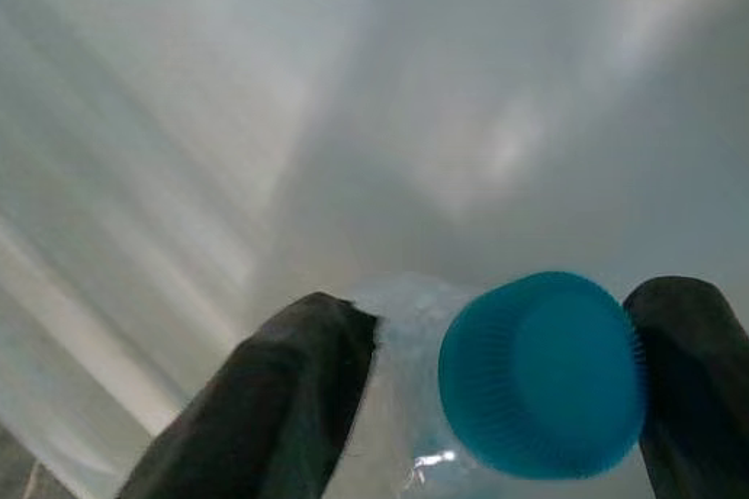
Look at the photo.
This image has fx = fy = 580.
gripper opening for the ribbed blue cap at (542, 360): 3 centimetres
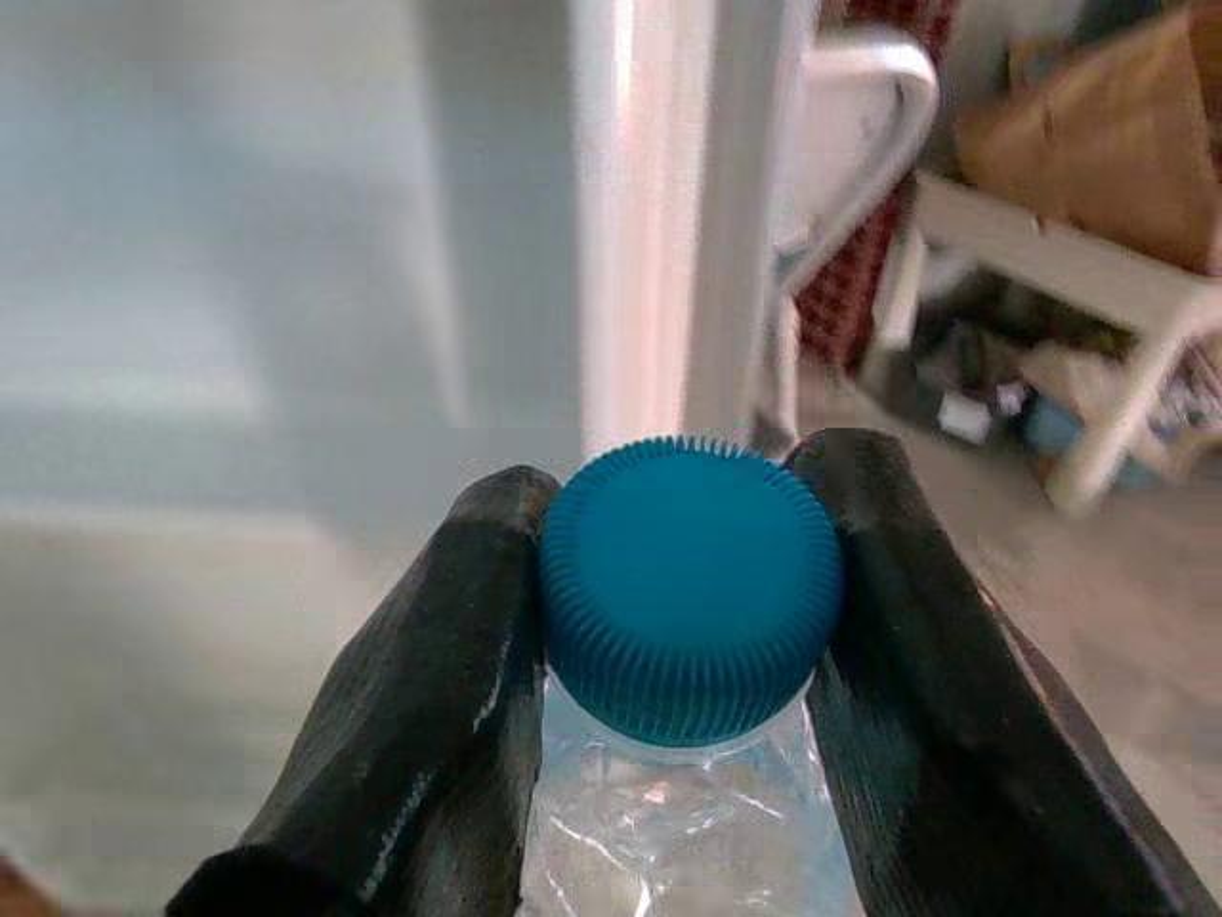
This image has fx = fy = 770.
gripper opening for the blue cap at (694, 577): 3 centimetres
